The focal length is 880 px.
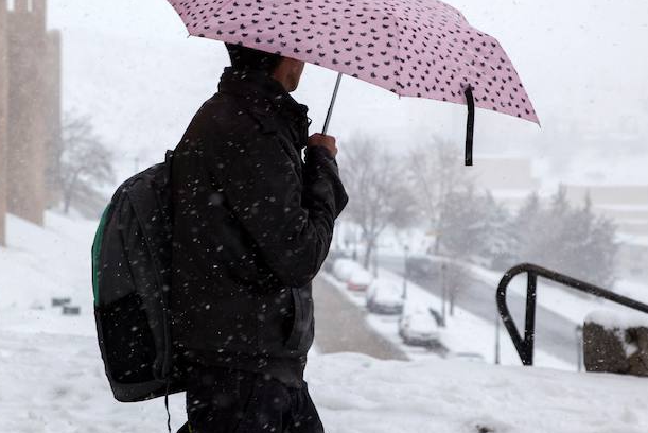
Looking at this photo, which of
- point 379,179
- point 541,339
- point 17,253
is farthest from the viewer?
point 379,179

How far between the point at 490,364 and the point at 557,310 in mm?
43047

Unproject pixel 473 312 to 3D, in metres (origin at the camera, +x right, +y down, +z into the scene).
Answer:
(7.50, 4.81, 44.02)

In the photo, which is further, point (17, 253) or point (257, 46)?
point (17, 253)

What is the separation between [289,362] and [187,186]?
47cm

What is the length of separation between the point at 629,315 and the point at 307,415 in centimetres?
361

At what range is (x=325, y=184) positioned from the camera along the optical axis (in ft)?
6.53

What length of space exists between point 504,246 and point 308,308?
2245 inches

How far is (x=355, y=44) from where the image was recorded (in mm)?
2023

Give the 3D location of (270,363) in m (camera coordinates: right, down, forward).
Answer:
(-0.12, 0.33, 1.99)

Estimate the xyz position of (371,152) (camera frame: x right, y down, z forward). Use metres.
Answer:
(2.89, -3.89, 53.31)

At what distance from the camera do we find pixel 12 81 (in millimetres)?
34384

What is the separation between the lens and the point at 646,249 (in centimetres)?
7293

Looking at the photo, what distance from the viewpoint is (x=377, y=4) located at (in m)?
2.14

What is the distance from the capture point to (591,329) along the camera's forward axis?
17.6 ft

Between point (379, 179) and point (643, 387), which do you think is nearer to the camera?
point (643, 387)

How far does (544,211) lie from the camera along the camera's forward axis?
5903cm

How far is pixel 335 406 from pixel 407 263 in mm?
52053

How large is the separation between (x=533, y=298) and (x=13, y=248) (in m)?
26.2

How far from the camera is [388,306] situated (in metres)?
32.3

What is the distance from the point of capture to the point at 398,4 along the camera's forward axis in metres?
2.22

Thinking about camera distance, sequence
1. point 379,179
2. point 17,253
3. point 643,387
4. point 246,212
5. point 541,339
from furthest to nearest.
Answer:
point 379,179, point 541,339, point 17,253, point 643,387, point 246,212
